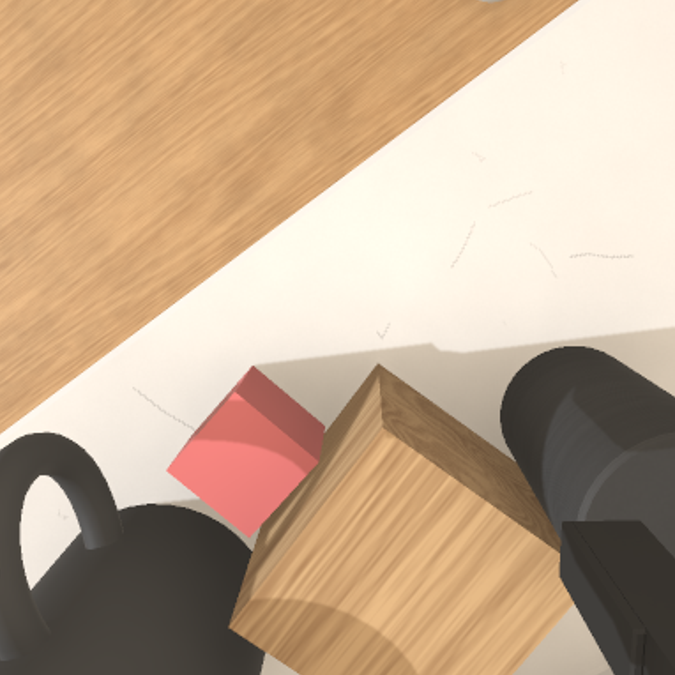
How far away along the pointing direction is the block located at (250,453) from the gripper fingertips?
Around 6.4 centimetres forward.
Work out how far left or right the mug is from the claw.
From here, 4.2 centimetres to the left.
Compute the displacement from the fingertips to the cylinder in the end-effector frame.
Head 6.3 centimetres to the right, 0.5 centimetres up and 1.7 centimetres forward.
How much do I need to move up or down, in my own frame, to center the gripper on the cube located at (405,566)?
The cube located at (405,566) is 2.3 centimetres down.
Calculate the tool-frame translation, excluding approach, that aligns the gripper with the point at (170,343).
Slide 3.9 centimetres to the left and 1.2 centimetres up.
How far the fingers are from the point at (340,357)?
Close to 9.1 centimetres.
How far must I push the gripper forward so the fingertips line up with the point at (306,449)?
6.5 centimetres from the fingertips.
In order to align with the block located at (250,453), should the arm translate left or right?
That's left.
